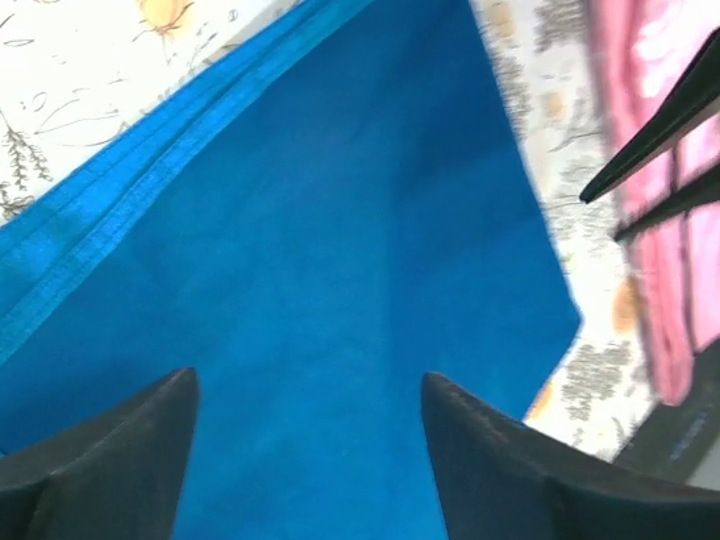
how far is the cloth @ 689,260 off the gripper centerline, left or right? 28.4 centimeters to the right.
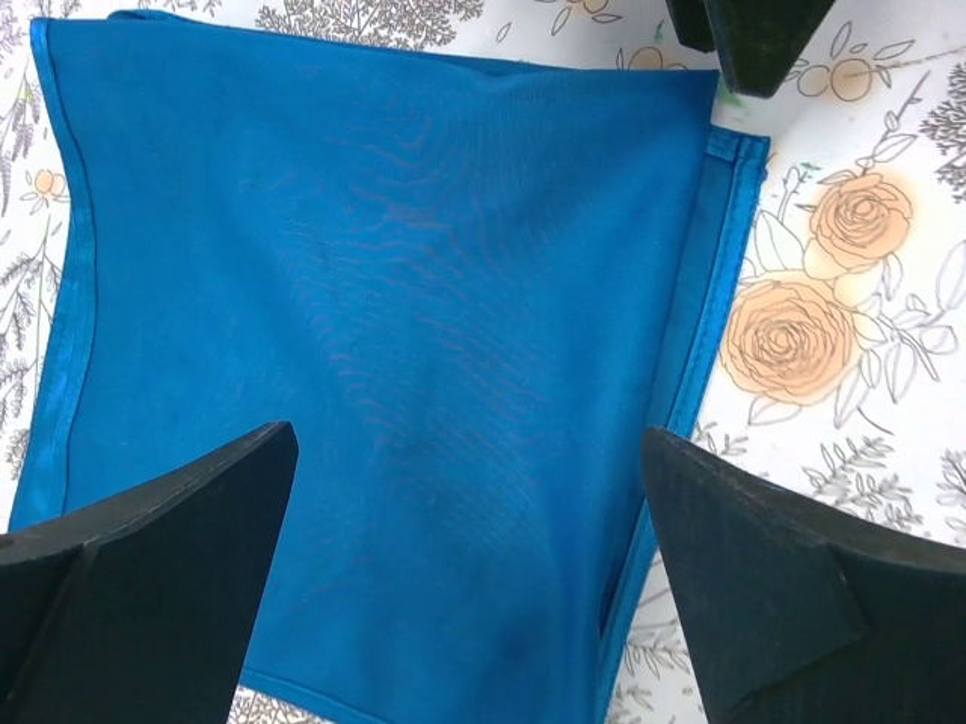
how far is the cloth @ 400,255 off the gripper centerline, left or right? 2.4 centimeters to the left.
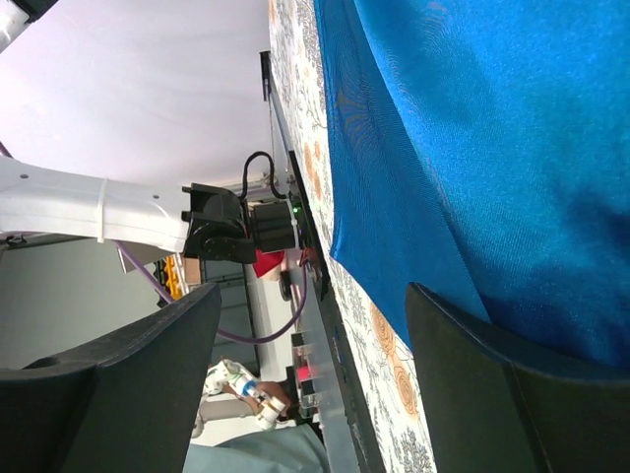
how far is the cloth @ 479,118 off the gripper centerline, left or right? 4.8 centimeters to the right.
